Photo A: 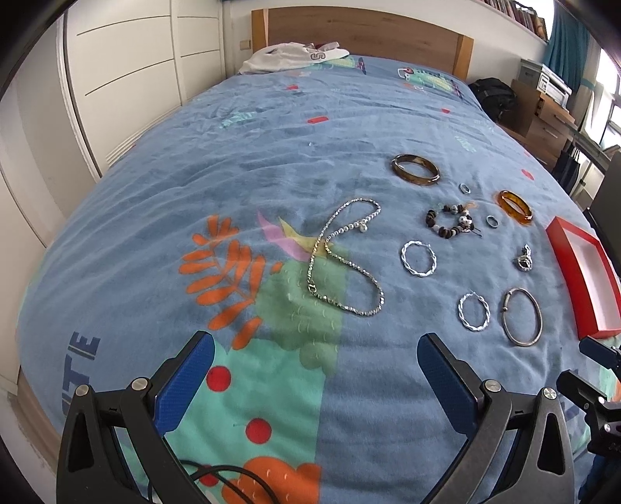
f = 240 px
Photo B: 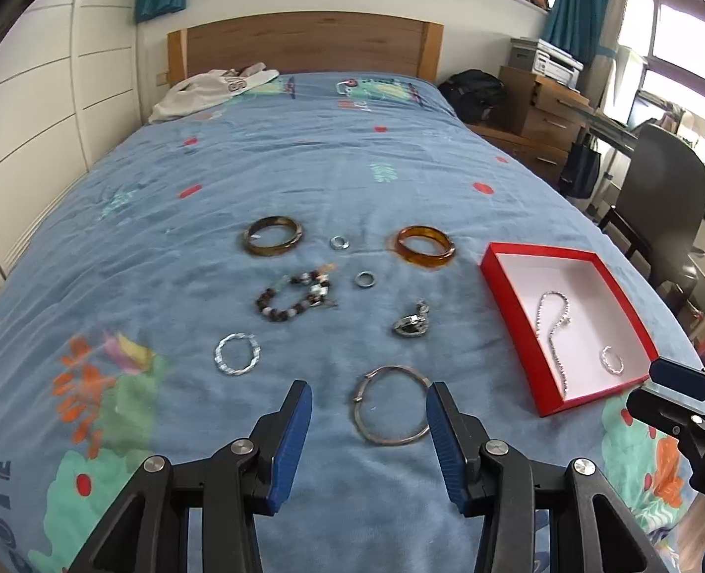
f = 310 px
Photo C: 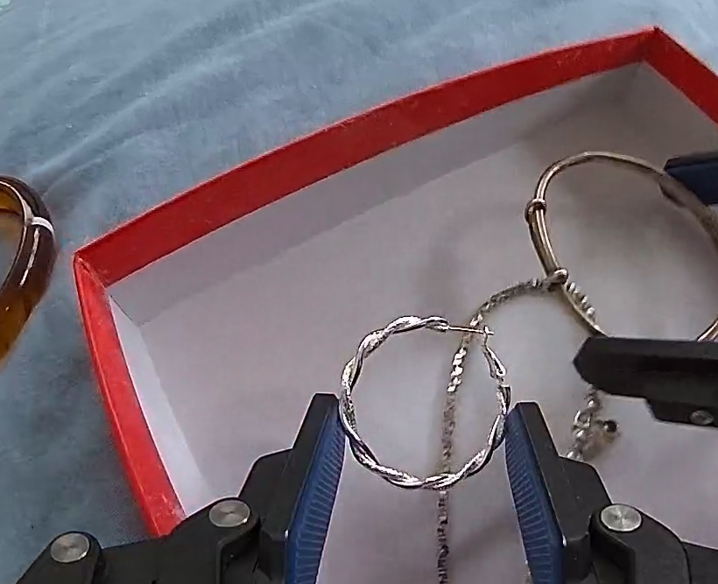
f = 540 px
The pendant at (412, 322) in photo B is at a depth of 0.28m.
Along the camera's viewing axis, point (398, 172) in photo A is 0.31m out.
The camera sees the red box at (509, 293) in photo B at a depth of 0.29m.
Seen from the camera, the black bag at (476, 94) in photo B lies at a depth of 1.34m.
